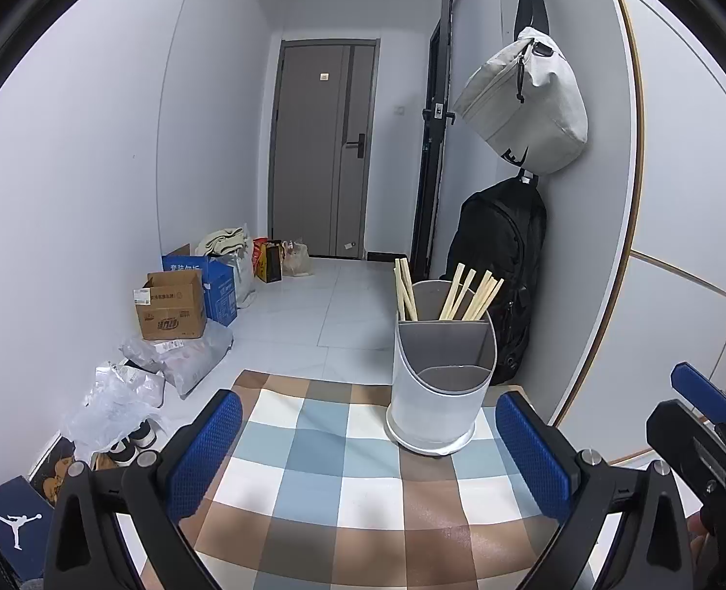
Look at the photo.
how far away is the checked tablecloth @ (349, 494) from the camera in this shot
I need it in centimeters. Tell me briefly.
Looks like 25.5 centimeters.
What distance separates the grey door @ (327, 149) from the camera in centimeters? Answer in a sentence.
It's roughly 229.4 centimeters from the lens.
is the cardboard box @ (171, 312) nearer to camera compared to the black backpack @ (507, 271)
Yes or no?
No.
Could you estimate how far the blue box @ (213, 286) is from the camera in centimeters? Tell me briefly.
Around 120.3 centimeters.
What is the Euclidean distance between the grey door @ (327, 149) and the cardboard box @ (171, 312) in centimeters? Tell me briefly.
~189.7 centimeters
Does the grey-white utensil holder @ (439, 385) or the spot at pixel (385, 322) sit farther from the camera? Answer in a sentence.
That's the spot at pixel (385, 322).
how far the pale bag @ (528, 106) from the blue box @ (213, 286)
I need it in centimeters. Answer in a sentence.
My estimate is 127.9 centimeters.
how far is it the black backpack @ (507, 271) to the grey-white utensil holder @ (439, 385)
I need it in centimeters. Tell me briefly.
Roughly 28.9 centimeters.
